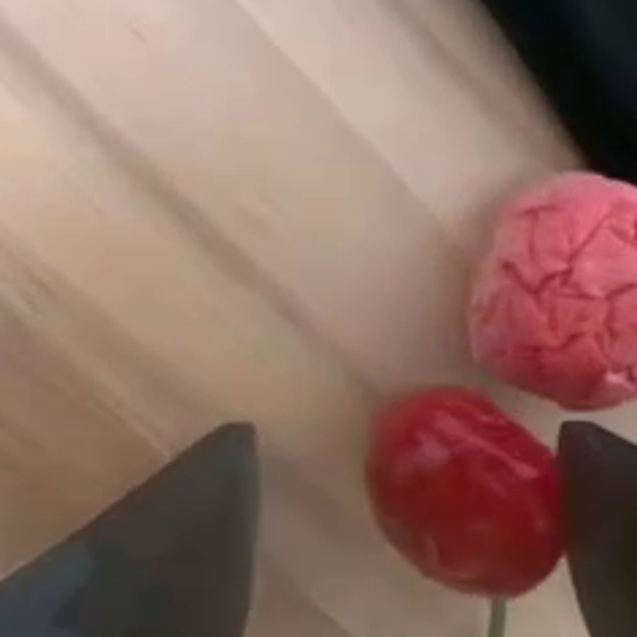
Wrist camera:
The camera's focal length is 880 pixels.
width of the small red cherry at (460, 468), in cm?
Probably around 2.3cm.
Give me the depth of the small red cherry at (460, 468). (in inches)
I'd estimate 4.0in.
